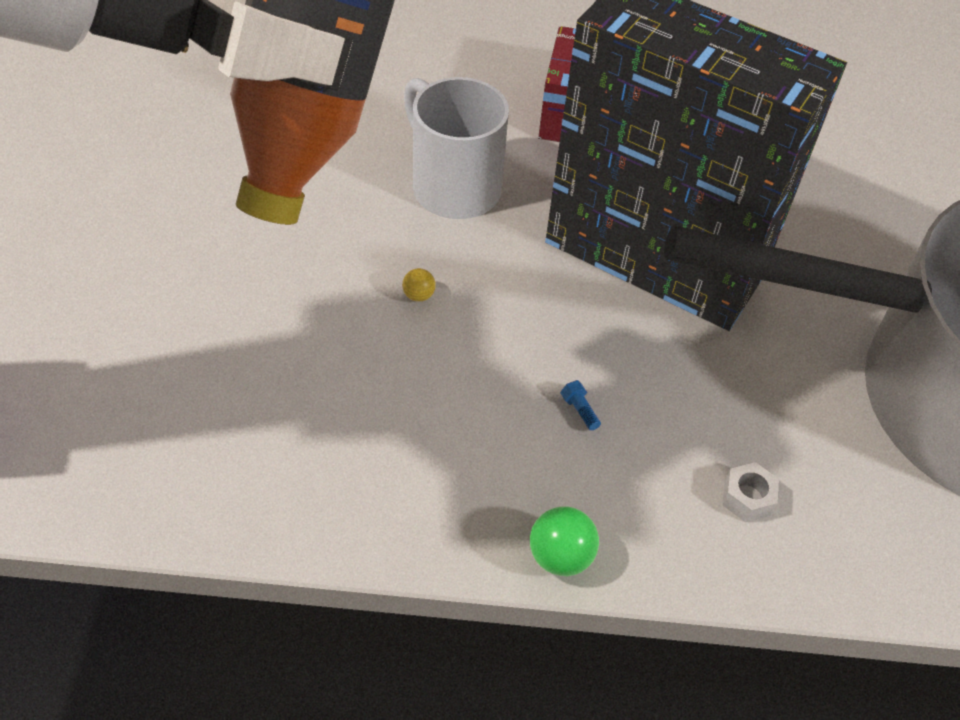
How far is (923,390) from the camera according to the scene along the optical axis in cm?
69.9

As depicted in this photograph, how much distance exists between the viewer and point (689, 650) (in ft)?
4.784

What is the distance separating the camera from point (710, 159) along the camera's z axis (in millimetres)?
699

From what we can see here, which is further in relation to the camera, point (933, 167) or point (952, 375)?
point (933, 167)

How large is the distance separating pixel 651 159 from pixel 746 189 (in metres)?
0.068

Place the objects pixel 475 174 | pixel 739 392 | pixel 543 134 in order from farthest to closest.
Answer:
pixel 543 134 > pixel 475 174 > pixel 739 392

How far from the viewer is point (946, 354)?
2.189 feet

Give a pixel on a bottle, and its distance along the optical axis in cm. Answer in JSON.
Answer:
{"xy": [302, 112], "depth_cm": 46.5}

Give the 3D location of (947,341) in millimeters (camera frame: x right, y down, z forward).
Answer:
(289, -11, 663)

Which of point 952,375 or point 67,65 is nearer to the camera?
point 952,375

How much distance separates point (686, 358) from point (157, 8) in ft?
1.569

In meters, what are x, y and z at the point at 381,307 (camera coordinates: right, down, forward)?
(-0.073, -0.039, 0.798)

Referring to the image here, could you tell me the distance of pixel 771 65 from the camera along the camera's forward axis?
662 mm

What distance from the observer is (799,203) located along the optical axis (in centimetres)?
88.7

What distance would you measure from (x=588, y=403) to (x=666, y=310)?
11.7cm

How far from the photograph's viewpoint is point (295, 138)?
0.472 metres

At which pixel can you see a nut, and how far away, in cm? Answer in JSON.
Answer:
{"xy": [756, 481], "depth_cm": 71.4}

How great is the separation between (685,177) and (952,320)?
0.256 meters

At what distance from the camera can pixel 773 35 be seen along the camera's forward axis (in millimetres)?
681
